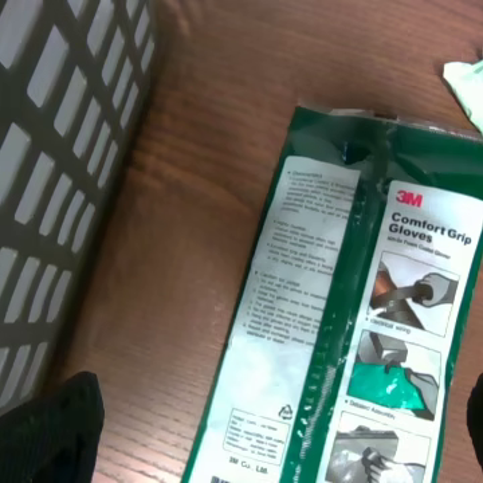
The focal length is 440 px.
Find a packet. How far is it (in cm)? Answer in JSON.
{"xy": [328, 400], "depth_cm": 24.5}
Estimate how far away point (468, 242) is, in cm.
26.2
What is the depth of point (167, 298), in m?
0.27
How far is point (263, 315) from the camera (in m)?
0.26
